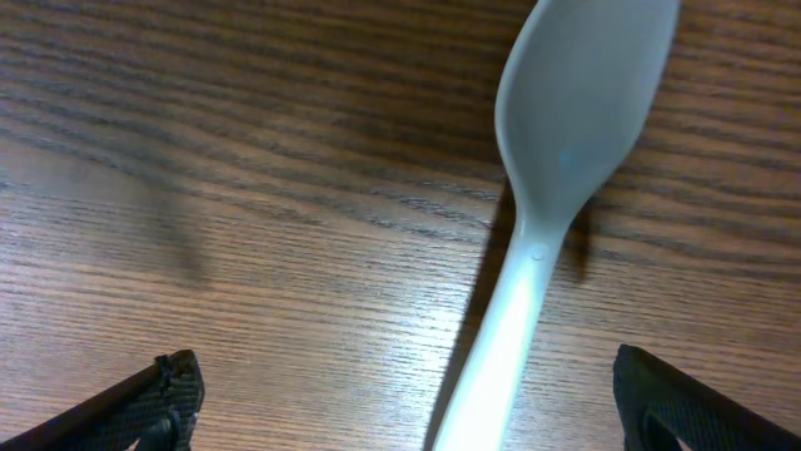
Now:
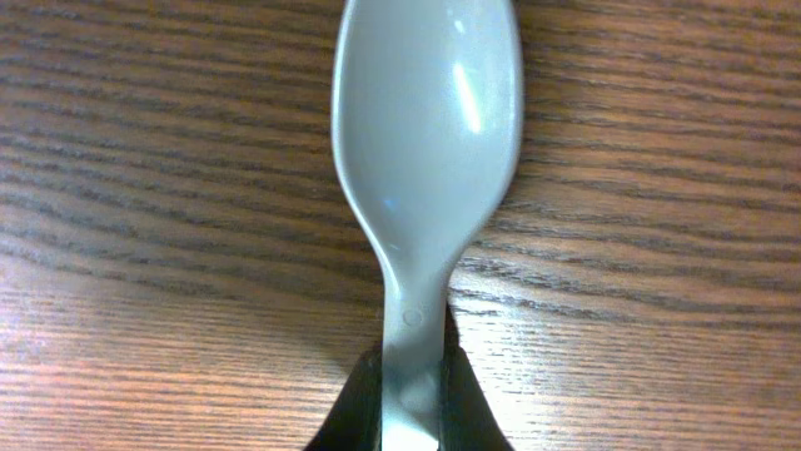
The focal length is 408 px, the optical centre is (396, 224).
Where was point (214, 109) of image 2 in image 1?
[312, 56]
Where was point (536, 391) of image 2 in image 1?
[562, 322]
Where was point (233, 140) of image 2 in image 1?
[325, 84]
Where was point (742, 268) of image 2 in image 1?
[754, 222]
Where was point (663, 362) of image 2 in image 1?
[677, 304]
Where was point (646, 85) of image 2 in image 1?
[682, 52]
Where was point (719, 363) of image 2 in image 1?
[726, 308]
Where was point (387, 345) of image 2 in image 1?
moved
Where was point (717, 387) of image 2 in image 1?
[723, 330]
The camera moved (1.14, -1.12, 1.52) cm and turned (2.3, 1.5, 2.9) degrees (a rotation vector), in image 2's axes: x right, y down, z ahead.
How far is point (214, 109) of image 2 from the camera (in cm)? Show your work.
Match in image 1: (312, 56)
Lens distortion: small
Corrected for the turn = (312, 56) rotated by (-2.3, -1.5, -2.9) degrees = (294, 79)
Parallax in x = 294 - 214 = 80 px
Pixels from centre = 294 - 396 = -102 px
Depth = (focal length · move right - pixels from centre · move ahead) / parallax = (408 · 1.14 - (-102) · 1.52) / 80 = (465.12 - (-155.04)) / 80 = 620.16 / 80 = 7.8 cm
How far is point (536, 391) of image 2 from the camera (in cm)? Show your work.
Match in image 1: (562, 322)
Lens distortion: small
Corrected for the turn = (562, 322) rotated by (-2.3, -1.5, -2.9) degrees = (556, 330)
Parallax in y = 330 - 391 = -61 px
Pixels from centre = 330 - 224 = 106 px
Depth = (focal length · move down - pixels from centre · move ahead) / parallax = (408 · (-1.12) - 106 · 1.52) / (-61) = (-456.96 - 161.12) / (-61) = -618.08 / (-61) = 10.1 cm
